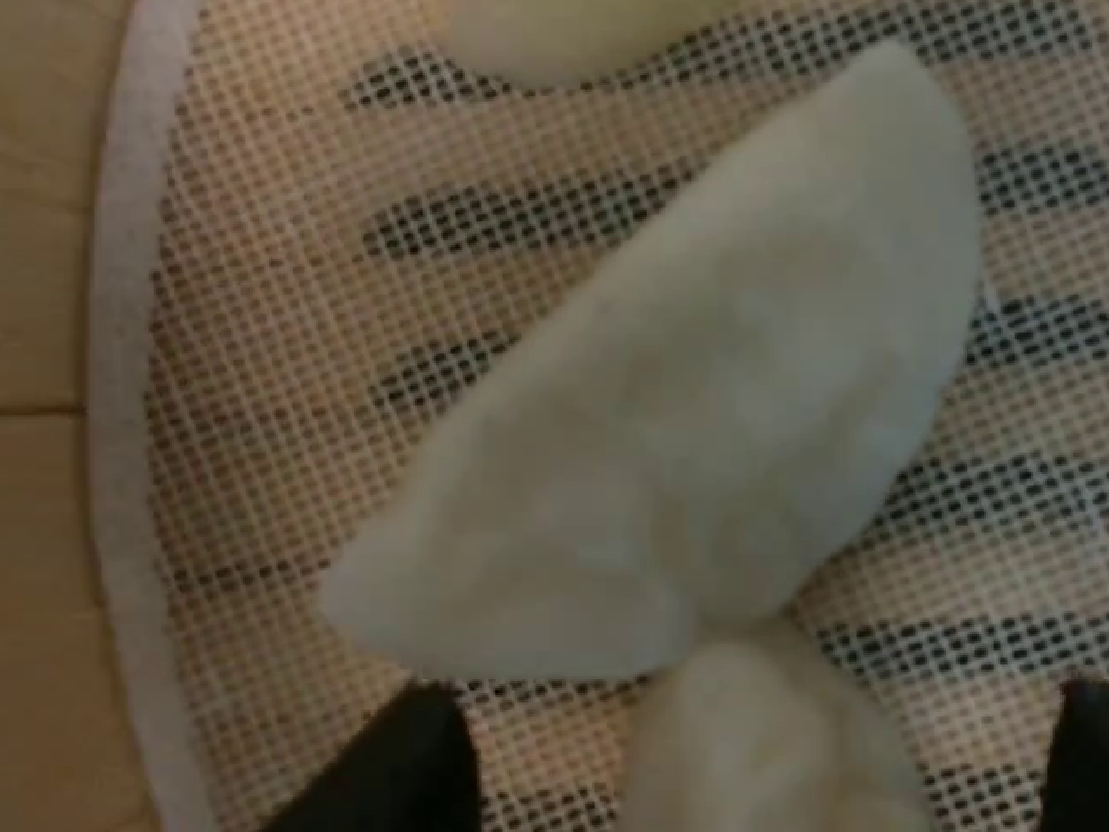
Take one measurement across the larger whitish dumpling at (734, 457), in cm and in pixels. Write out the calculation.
Actual size ≈ 2.9 cm
Endpoints: (577, 289), (827, 557)
Size in pixels = √((827 - 577)² + (557 - 289)²) = 367 px
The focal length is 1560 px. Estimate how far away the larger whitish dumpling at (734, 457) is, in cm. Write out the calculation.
Depth = focal length × actual size / size in pixels = 1560 × 2.9 / 367 = 12.3 cm
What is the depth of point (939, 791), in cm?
13.4
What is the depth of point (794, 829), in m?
0.13
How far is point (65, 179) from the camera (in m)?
0.13
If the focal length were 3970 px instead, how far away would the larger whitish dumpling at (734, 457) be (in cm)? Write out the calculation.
Depth = focal length × actual size / size in pixels = 3970 × 2.9 / 367 = 31.4 cm
